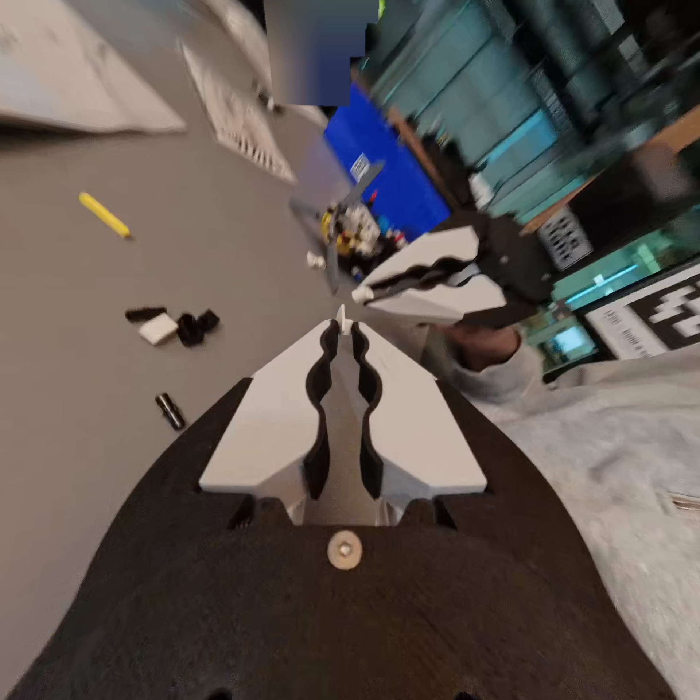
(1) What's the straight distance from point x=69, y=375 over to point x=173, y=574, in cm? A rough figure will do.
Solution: 10 cm
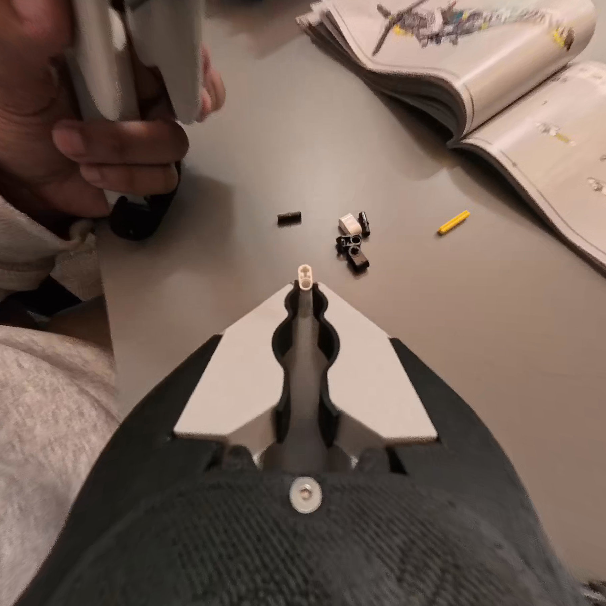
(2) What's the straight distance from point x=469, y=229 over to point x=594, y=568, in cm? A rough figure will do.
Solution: 18 cm
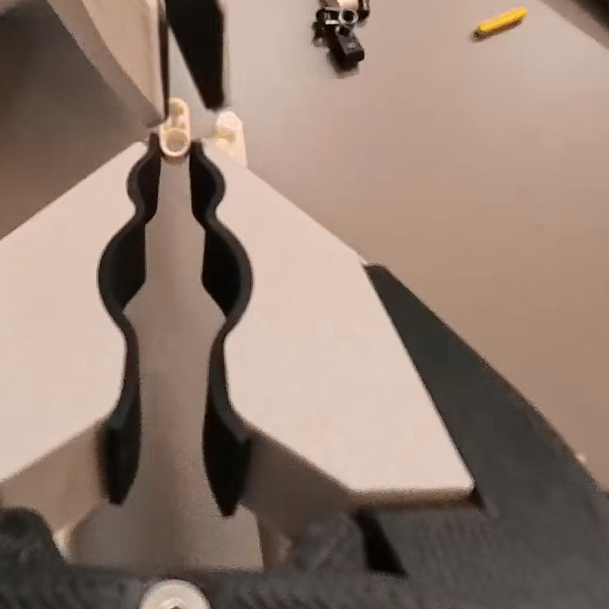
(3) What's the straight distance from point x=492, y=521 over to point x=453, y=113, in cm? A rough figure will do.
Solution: 20 cm
